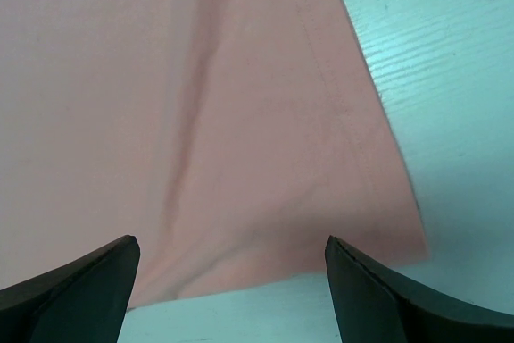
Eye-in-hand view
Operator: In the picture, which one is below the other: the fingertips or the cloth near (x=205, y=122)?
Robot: the fingertips
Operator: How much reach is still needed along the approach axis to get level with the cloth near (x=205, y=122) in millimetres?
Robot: 123
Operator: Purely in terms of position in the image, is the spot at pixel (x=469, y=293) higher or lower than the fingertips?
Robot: lower
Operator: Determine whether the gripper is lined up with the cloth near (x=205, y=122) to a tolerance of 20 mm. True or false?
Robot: false
